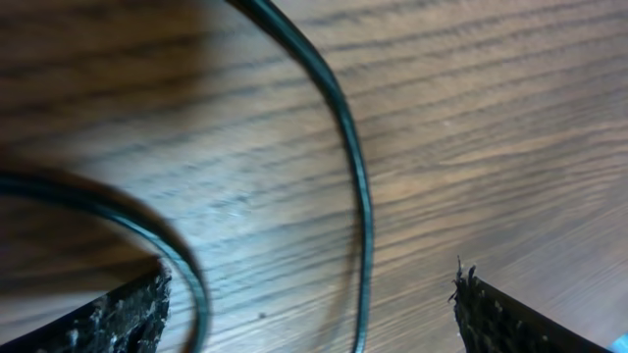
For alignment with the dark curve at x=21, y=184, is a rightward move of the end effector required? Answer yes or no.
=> No.
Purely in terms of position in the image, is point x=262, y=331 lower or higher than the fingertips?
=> Lower.
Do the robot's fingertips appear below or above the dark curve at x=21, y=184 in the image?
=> Below.
